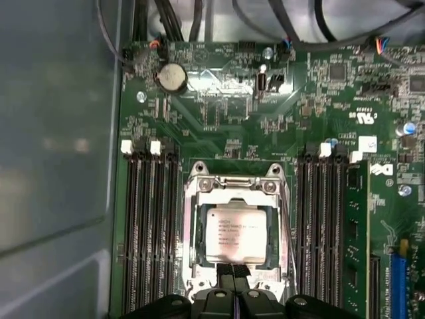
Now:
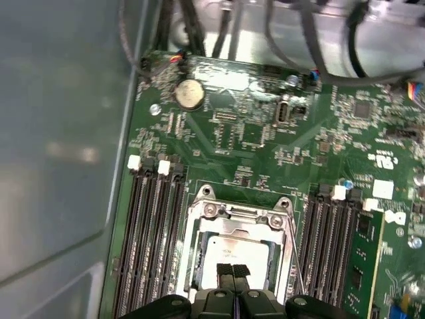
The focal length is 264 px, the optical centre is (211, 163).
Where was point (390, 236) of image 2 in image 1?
[380, 188]
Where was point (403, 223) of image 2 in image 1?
[391, 174]
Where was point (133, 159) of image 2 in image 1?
[125, 144]
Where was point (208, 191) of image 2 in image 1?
[201, 167]
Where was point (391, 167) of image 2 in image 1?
[372, 122]
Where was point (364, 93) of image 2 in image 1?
[337, 56]
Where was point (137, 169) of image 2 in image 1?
[130, 152]
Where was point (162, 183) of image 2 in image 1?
[156, 164]
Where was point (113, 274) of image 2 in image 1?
[120, 260]
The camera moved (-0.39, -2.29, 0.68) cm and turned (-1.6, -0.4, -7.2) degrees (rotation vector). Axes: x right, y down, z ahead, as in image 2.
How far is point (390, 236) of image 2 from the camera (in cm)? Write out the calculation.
Same point in image 1: (380, 188)
Lens distortion: small
Corrected for the turn = (380, 188) rotated by (1.6, 0.4, 7.2) degrees = (378, 202)
Shift in y = 202 − 236 = -34 px
Pixels from centre = 202 − 163 = 39 px
Depth = (focal length × move down − pixels from centre × move ahead) / shift = (264 × (-2.29) − 39 × 0.68) / (-34) = (-604.56 − 26.52) / (-34) = -631.08 / (-34) = 18.6 cm
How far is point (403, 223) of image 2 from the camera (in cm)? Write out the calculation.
Same point in image 1: (391, 174)
Lens distortion: small
Corrected for the turn = (391, 174) rotated by (1.6, 0.4, 7.2) degrees = (391, 189)
Shift in y = 189 − 223 = -34 px
Pixels from centre = 189 − 163 = 26 px
Depth = (focal length × move down − pixels from centre × move ahead) / shift = (264 × (-2.29) − 26 × 0.68) / (-34) = (-604.56 − 17.68) / (-34) = -622.24 / (-34) = 18.3 cm
